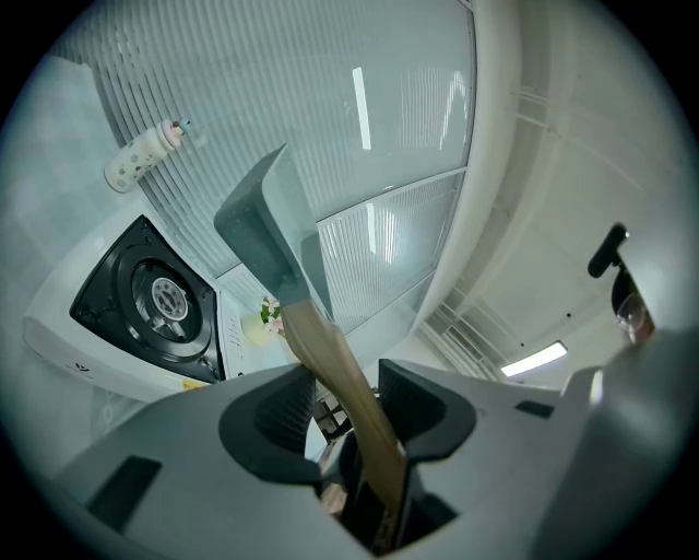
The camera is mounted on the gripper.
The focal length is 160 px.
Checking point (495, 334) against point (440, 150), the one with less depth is point (440, 150).
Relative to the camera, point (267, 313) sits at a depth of 0.56 m.
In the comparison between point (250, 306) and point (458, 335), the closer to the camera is point (250, 306).
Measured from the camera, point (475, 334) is 2.80 m away.
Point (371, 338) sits 2.07 m from the camera.
